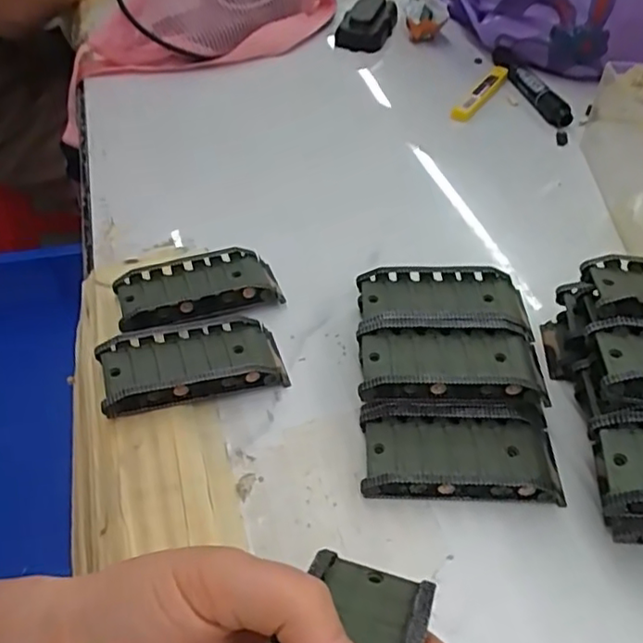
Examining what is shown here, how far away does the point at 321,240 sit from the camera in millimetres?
942

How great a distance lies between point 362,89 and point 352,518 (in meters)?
0.556

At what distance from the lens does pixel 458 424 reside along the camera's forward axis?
1.039 ft

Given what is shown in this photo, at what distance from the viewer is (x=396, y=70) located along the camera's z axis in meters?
0.702

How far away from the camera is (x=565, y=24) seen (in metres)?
0.577

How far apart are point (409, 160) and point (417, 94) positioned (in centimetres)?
9.5

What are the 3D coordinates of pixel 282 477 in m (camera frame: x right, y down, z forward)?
(-0.020, 0.078, 0.308)

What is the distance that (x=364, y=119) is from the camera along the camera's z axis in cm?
76.6

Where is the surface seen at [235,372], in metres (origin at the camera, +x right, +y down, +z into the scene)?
(-0.045, 0.027, 0.325)

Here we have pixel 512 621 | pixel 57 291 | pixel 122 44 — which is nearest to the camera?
pixel 512 621

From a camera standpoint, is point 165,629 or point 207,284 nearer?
point 165,629

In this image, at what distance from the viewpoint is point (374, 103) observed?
74.9cm

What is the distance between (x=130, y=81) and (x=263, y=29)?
145 millimetres

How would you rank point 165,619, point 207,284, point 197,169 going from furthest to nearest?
1. point 197,169
2. point 207,284
3. point 165,619

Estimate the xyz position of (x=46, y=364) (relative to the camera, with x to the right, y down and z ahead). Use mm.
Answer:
(-318, 50, 716)

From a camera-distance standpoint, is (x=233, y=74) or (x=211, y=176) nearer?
(x=233, y=74)

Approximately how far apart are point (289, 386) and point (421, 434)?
0.258ft

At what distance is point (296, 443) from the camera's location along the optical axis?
12.66 inches

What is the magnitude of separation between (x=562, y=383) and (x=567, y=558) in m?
0.106

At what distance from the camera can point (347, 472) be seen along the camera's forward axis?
1.012 feet

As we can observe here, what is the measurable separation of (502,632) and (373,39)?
0.586 m

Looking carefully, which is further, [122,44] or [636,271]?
[122,44]

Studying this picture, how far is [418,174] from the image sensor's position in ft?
2.774
